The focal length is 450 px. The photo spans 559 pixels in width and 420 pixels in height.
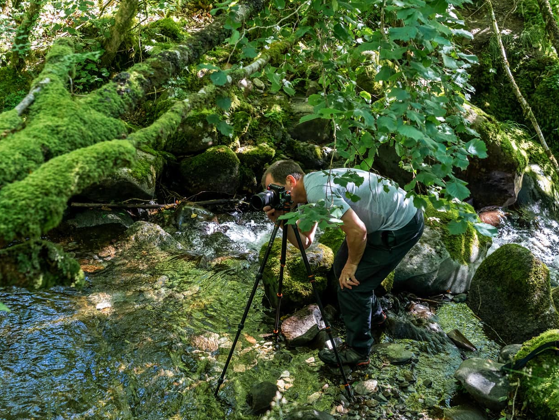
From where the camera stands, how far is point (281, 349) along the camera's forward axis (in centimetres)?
415

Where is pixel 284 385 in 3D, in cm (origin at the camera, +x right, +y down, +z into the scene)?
(4, 141, 369)

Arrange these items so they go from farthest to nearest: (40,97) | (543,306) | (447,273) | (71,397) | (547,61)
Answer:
(547,61) → (447,273) → (543,306) → (71,397) → (40,97)

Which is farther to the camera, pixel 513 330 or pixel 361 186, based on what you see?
pixel 513 330

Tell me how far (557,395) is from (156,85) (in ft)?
10.4

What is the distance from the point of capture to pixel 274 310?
473cm

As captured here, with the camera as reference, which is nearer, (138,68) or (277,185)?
(138,68)

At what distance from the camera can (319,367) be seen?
12.9 feet

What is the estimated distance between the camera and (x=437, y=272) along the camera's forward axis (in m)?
5.18

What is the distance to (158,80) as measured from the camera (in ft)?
6.88

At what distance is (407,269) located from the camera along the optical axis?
16.7 feet

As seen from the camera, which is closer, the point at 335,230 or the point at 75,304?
the point at 75,304

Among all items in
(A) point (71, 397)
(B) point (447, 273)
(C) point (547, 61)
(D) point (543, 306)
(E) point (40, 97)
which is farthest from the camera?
(C) point (547, 61)

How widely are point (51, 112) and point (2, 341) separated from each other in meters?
3.07

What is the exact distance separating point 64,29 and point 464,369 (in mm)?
6893

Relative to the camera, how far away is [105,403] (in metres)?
3.39

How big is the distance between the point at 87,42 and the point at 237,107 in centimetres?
253

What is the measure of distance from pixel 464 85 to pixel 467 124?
0.35m

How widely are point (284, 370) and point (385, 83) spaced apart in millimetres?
2484

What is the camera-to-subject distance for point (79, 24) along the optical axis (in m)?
6.36

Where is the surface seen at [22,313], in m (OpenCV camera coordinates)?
(-2.45, 0.98, 4.40)

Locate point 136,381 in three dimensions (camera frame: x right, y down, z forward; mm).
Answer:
(-1121, 1341, 3633)

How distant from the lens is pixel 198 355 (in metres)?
4.00
